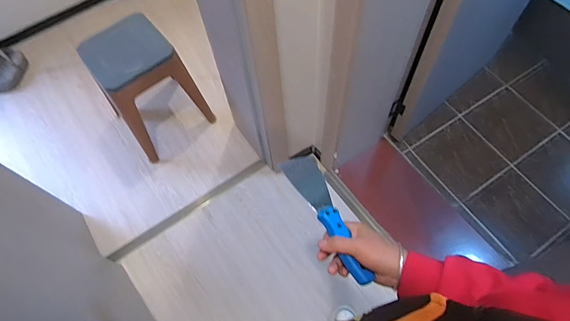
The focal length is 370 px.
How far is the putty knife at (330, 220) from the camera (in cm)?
55.4
